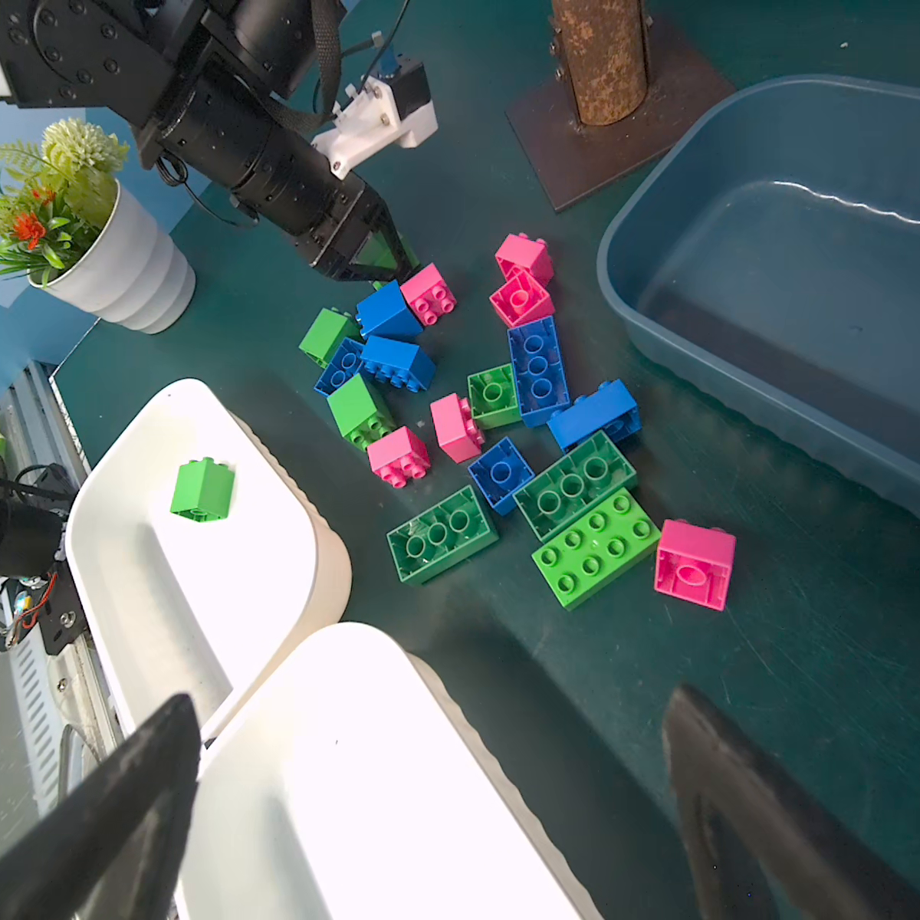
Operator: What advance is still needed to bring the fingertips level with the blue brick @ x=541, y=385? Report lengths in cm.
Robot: 24.1 centimeters
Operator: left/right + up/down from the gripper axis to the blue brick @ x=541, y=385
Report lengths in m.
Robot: 0.081 meters right, 0.040 meters down
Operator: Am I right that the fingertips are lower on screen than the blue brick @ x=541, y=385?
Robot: yes
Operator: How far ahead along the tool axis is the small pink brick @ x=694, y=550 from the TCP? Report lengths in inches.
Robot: 5.2 inches
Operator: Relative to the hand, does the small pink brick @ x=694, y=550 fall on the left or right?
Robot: right
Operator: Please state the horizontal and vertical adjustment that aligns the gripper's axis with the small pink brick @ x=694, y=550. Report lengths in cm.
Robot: 13.4 centimeters right, 7.5 centimeters down
